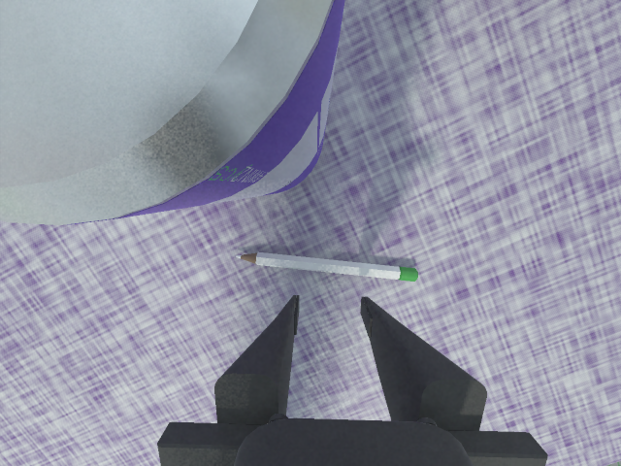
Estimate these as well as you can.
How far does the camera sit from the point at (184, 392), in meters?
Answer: 0.170 m
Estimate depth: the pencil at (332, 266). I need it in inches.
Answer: 5.6 in
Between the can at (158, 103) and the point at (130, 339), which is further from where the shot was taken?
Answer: the point at (130, 339)
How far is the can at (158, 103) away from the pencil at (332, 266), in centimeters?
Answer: 12.8 cm
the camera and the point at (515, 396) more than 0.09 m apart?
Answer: yes
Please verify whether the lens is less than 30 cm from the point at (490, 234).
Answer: yes
